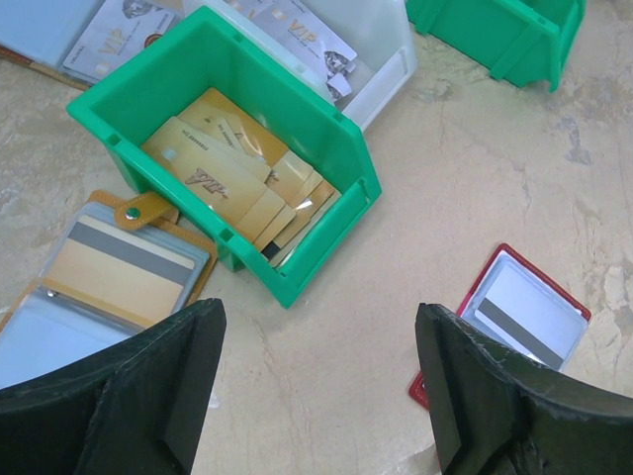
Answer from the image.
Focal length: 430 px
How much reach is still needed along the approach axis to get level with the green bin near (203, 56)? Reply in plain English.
Moving straight along its axis, the tool tip reaches the level of the green bin near (203, 56) after 233 mm.

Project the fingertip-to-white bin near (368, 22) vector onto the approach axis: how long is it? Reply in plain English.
In the gripper's forward direction, the gap from the tips to the white bin near (368, 22) measures 311 mm.

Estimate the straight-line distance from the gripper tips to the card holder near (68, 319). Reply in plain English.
Distance from the fingertips to the card holder near (68, 319): 221 mm.

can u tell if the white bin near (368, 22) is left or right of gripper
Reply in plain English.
Measured against the claw, the white bin near (368, 22) lies right.

